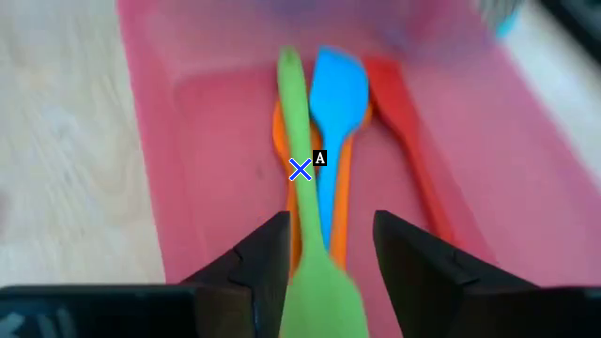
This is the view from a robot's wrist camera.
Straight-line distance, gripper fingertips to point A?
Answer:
around 6.3 cm
